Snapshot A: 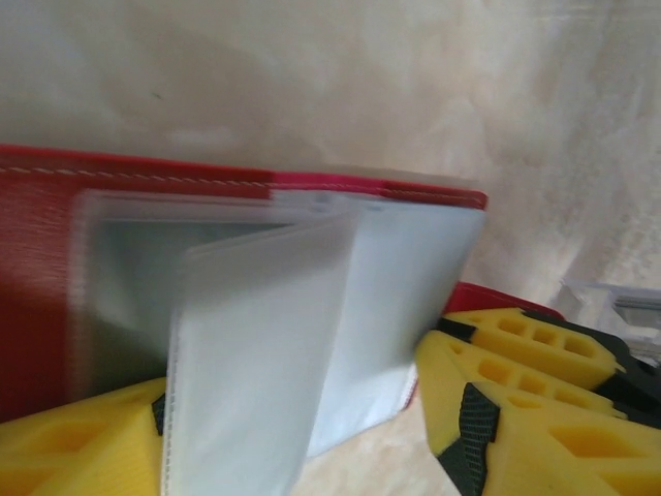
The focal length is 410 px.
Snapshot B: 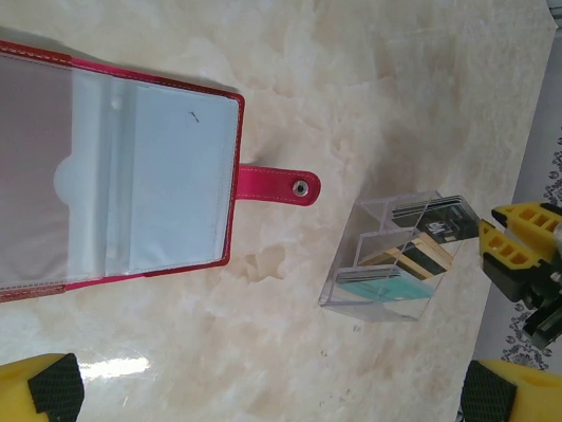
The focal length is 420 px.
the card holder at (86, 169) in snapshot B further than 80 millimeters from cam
yep
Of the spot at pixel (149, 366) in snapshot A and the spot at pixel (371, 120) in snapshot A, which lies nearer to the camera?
the spot at pixel (149, 366) in snapshot A
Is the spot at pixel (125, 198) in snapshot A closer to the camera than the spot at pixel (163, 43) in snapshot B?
yep
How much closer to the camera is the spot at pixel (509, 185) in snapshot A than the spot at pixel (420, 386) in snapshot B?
399 millimeters
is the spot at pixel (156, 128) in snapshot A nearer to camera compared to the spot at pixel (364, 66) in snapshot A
yep
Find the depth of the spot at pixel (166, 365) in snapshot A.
93 millimeters
